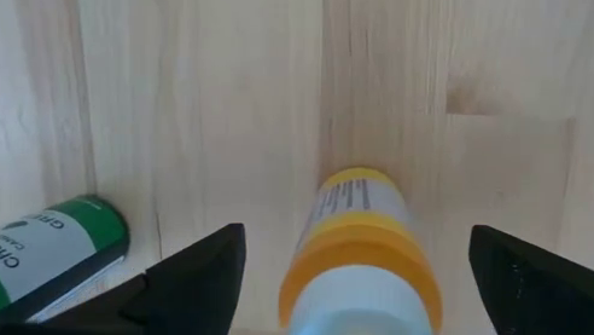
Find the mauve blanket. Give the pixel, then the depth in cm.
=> Not in this picture.
Which is nearer to us in this shot, pixel [489, 255] or pixel [124, 114]?
=> pixel [489, 255]
How far does pixel [592, 329] lie from the point of view of this shot (cm)? Round it. Leave out the unit.
=> 6
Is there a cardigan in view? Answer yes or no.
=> No.
